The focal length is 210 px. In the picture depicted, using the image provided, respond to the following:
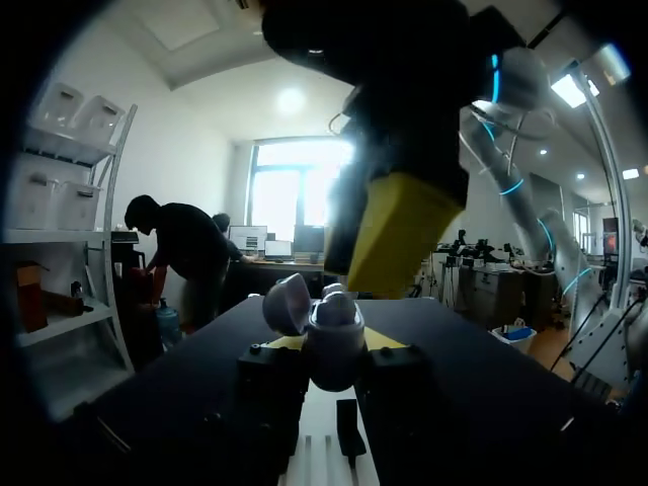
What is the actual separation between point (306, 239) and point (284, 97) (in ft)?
5.81

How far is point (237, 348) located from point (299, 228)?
7.590 feet

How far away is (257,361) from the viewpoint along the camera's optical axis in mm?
61

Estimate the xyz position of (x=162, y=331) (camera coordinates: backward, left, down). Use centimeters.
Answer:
(-111.4, 127.6, 62.4)

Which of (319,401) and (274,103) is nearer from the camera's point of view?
(319,401)

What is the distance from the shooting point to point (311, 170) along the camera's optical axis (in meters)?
3.03

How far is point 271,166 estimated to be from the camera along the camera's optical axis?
3.05m

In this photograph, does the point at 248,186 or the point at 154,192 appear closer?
the point at 154,192

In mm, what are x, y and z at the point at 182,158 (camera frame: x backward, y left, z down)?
(-1841, 1736, -1029)

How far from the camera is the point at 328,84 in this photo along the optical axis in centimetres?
179.8

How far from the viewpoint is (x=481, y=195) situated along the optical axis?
2521mm

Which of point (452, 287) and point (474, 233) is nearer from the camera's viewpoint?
point (452, 287)

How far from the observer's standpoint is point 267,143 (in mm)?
2978

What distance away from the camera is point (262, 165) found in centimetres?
306.0

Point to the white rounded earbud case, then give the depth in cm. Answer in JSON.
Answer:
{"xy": [334, 335], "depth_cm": 7.4}

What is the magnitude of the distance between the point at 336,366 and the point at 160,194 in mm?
2373

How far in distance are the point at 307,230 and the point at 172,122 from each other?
2.13 meters

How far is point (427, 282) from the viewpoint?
255.7cm

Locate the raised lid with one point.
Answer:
(289, 305)
